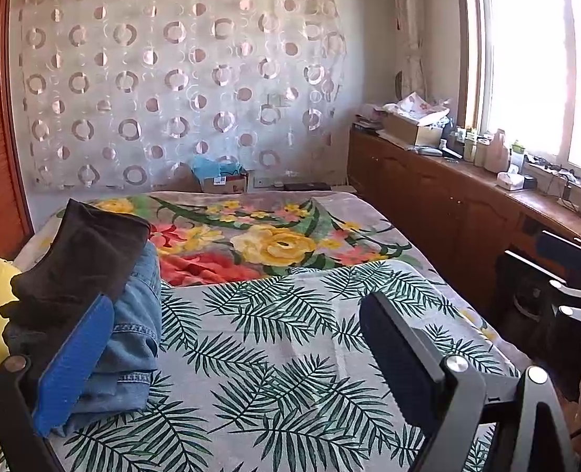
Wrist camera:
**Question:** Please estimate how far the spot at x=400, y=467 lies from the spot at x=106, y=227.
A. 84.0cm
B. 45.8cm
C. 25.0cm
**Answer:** B. 45.8cm

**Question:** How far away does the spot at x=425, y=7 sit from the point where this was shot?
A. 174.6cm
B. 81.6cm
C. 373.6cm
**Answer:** A. 174.6cm

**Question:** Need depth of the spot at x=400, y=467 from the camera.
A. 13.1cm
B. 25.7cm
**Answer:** B. 25.7cm

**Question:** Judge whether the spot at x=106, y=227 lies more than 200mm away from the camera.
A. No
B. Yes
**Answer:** B. Yes

